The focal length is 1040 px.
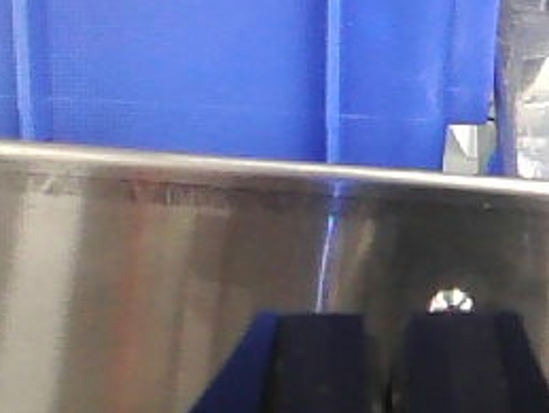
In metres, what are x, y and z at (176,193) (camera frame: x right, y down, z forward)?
(-0.020, -0.003, 0.224)

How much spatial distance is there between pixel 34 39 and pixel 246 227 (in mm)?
63

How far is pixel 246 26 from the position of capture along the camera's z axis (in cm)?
23.3

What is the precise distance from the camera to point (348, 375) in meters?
0.100

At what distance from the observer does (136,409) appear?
237mm

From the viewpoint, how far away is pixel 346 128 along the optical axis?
235mm

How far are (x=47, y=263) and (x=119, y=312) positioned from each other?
18 mm

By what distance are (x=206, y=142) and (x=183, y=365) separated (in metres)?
0.048

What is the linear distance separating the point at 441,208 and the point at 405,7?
1.79 inches

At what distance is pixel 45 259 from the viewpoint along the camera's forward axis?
229mm

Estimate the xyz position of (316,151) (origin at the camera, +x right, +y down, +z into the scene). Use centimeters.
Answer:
(0.9, -1.2, 23.1)

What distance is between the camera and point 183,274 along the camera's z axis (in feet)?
0.752

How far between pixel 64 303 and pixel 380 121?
7.9 centimetres

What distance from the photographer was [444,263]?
218mm

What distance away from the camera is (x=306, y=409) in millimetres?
94

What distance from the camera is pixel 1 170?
0.746 ft

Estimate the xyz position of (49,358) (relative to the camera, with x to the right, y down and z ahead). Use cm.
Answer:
(-4.7, 3.2, 23.4)

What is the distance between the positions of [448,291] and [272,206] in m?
0.041
